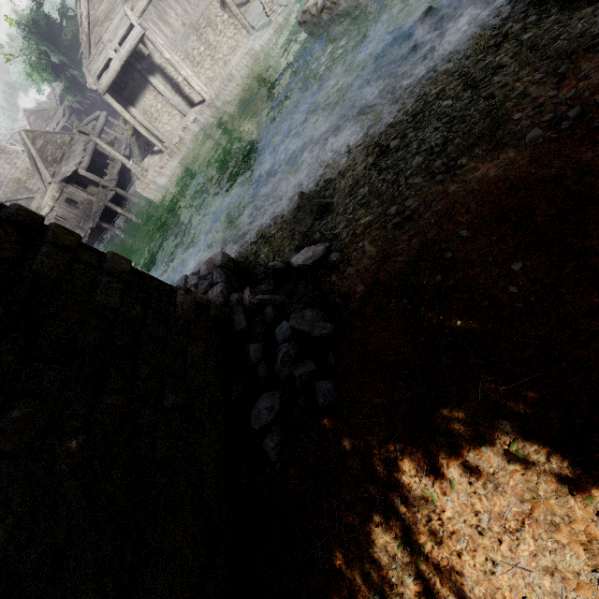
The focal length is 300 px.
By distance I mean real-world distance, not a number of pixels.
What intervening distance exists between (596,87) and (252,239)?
28.3 ft

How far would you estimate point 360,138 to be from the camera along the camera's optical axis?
8.65 meters

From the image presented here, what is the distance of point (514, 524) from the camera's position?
270cm

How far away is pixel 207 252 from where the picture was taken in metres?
13.5

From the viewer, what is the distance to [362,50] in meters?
12.3

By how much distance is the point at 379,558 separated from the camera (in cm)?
325

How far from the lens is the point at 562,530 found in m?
2.50

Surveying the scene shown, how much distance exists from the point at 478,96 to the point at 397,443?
6.51 m

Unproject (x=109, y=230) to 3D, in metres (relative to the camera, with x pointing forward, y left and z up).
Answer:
(27.58, 17.54, 6.33)

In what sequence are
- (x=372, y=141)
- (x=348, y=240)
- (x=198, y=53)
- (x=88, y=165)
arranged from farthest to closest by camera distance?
(x=88, y=165) → (x=198, y=53) → (x=372, y=141) → (x=348, y=240)

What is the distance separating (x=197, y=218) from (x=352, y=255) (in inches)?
523

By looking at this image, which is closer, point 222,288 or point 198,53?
point 222,288

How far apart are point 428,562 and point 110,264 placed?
18.3 ft

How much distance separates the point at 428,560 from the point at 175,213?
21078mm

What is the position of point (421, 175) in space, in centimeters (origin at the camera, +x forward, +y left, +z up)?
(571, -233, 236)

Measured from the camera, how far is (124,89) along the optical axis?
20.5 m

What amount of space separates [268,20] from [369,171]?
20.1m

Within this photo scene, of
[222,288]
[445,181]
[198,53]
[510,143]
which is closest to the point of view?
[510,143]

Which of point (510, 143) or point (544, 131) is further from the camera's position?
point (510, 143)

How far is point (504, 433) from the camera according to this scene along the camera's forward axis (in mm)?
2982

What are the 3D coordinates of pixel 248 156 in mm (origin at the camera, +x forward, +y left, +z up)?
(15602, 2657, 7435)

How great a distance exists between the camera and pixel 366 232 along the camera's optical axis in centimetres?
598

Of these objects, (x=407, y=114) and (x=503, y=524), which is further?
(x=407, y=114)
